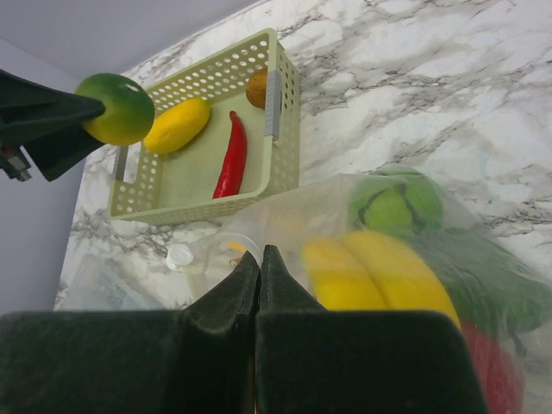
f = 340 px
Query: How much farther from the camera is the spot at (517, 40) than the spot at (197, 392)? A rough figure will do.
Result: 28 cm
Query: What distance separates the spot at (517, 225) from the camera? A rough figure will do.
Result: 29 cm
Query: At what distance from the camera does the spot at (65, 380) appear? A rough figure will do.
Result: 3 cm
